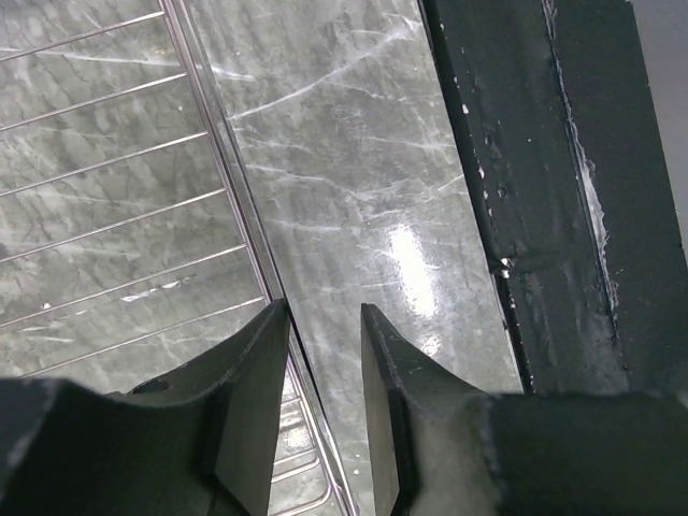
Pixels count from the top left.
Camera-to-surface at x=16, y=270 range in centimetres? Round it. about 23 centimetres
Taking depth into account, what's the distance between the surface at x=485, y=291 and the surface at x=498, y=201 in centimetres? Round it. about 6 centimetres
Looking at this photo, what's the depth of the surface at x=229, y=320 in centimetres? Round it. about 25 centimetres
From the camera, how far is the surface at x=485, y=291 in centimetres? Round it. about 26 centimetres
